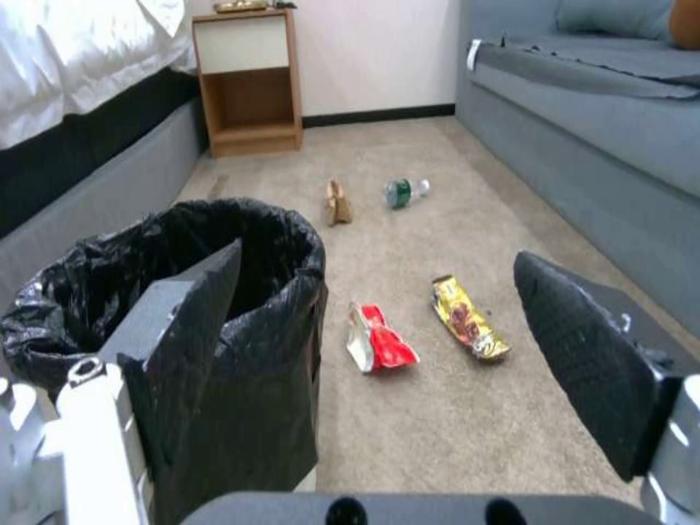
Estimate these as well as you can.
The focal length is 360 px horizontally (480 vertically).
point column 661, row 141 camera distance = 66 centimeters.
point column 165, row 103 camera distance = 137 centimeters.
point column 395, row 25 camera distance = 176 centimeters.
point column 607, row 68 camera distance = 81 centimeters.
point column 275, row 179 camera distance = 138 centimeters.
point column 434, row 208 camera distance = 111 centimeters.
